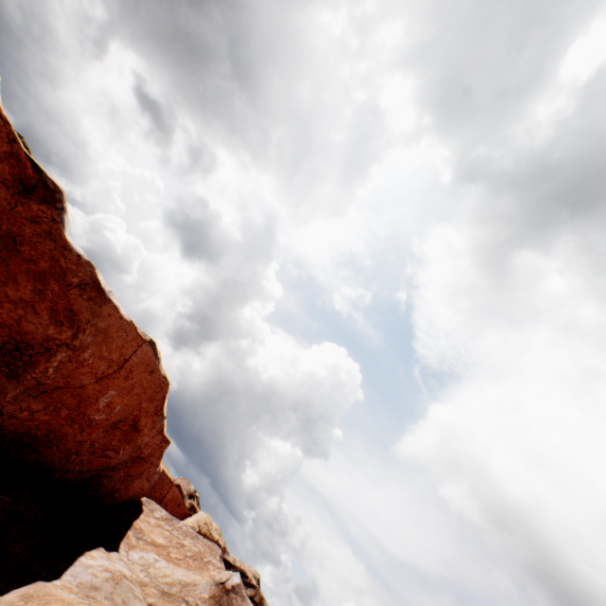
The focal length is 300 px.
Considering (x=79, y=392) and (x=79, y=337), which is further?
(x=79, y=392)

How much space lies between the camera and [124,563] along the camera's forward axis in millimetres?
17688

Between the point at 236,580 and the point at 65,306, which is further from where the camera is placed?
the point at 236,580

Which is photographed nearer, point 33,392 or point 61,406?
point 33,392

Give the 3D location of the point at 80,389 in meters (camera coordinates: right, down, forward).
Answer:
(-11.63, 4.54, 15.88)

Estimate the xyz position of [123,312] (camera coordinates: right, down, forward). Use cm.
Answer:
(-907, 50, 1532)

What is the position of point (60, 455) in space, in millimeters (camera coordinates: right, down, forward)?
(-14178, 8927, 17688)

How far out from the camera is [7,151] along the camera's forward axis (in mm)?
11844

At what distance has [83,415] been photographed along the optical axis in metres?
16.9

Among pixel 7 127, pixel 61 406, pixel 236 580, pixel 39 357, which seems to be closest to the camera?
pixel 7 127

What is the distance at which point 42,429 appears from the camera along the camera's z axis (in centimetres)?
1616

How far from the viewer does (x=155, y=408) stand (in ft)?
68.9

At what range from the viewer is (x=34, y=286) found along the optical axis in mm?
12898

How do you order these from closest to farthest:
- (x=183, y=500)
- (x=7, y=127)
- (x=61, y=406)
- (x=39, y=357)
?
(x=7, y=127)
(x=39, y=357)
(x=61, y=406)
(x=183, y=500)

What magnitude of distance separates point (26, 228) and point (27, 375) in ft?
21.6

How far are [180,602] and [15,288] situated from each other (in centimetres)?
1919

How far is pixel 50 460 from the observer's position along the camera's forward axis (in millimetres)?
17594

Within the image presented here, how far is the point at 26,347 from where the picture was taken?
13.4 m

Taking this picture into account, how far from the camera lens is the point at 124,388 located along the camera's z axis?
1761 centimetres

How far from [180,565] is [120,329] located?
63.6 feet

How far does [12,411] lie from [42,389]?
5.68 ft

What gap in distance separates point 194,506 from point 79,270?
55.0 metres

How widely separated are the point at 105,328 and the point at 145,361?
3800 millimetres
